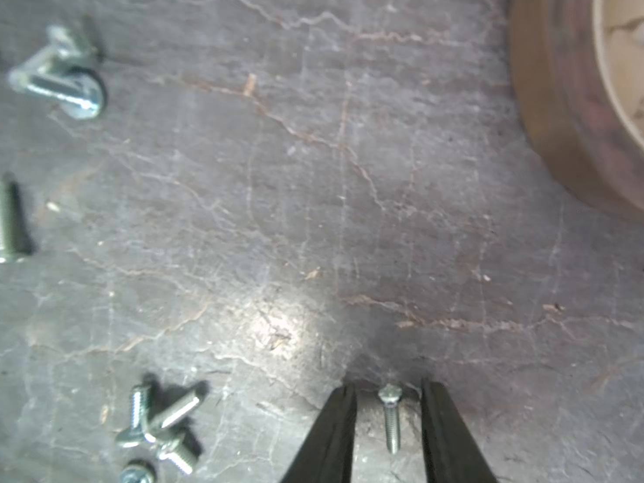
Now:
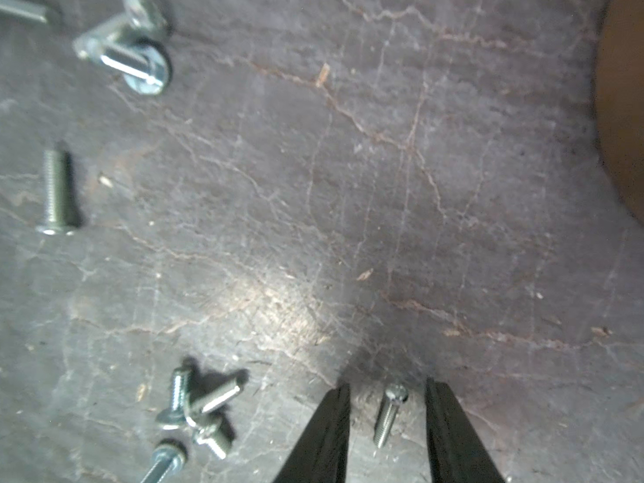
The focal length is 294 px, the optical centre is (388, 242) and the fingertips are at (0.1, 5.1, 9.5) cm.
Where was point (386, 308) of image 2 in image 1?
[337, 305]
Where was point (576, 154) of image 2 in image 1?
[503, 135]
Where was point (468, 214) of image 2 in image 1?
[406, 204]
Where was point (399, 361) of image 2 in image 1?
[355, 358]
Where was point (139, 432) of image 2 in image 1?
[106, 455]
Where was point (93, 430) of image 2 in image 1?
[60, 458]
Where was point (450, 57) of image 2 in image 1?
[368, 55]
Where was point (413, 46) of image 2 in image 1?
[332, 49]
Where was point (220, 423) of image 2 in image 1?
[184, 438]
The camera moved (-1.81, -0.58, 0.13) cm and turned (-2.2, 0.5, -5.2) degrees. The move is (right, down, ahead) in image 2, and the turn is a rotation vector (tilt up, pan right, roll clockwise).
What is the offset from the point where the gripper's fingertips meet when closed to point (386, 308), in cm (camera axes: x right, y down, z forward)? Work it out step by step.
In image 1: (337, 305)
Lens distortion: small
Without the rotation = (337, 305) rotated by (2.2, -0.5, 5.2) degrees = (330, 288)
Parallax in x = 330 − 386 = -56 px
Pixels from centre = 330 − 388 = -58 px
Depth = (focal length × move right − pixels from centre × move ahead) / parallax = (294 × (-1.81) − (-58) × 0.13) / (-56) = (-532.14 − (-7.54)) / (-56) = -524.6 / (-56) = 9.4 cm
Right of the camera = (x − centre x) × depth / focal length = (386 − 388) × 9.4 / 294 = -0.1 cm
Down from the camera = (y − centre y) × depth / focal length = (308 − 242) × 9.4 / 294 = 2.1 cm
From the fingertips = (right, down, depth) − fingertips = (-0.1, 2.1, 9.4) − (0.1, 5.1, 9.5) = (-0.2, -3.0, -0.1) cm
Would closing now pinch that exact spot? no
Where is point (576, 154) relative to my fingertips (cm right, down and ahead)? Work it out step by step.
In image 1: (503, 135)
Lens distortion: small
Without the rotation = (503, 135) rotated by (2.2, -0.5, 5.2) degrees = (511, 133)
Parallax in x = 511 − 576 = -65 px
Pixels from centre = 511 − 388 = 123 px
Depth = (focal length × move right − pixels from centre × move ahead) / parallax = (294 × (-1.81) − 123 × 0.13) / (-65) = (-532.14 − 15.99) / (-65) = -548.13 / (-65) = 8.4 cm
Right of the camera ≈ 5.4 cm
Down from the camera ≈ -2.3 cm
From the fingertips = (right, down, depth) − fingertips = (5.4, -2.3, 8.4) − (0.1, 5.1, 9.5) = (5.3, -7.4, -1.1) cm
Would closing now pinch that exact spot? no
